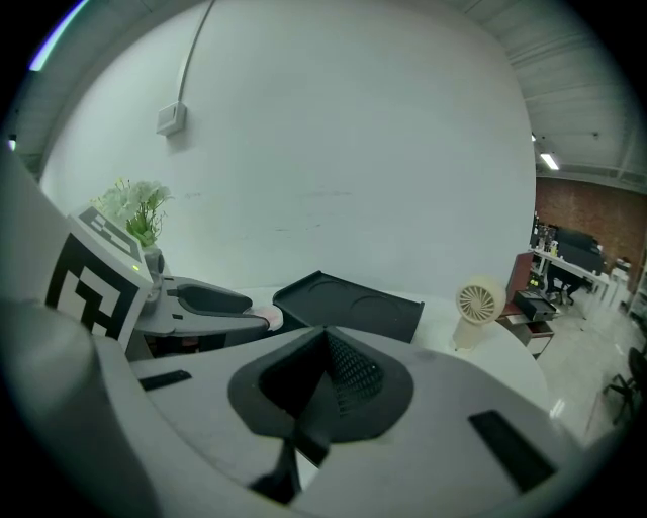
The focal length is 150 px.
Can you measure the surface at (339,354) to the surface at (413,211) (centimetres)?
50.3 centimetres

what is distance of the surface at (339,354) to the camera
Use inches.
3.4 inches

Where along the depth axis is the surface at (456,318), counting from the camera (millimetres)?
284 millimetres

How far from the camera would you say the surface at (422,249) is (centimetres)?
49.7 centimetres

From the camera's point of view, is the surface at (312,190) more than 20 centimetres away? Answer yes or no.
yes

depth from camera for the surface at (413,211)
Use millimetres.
453 millimetres

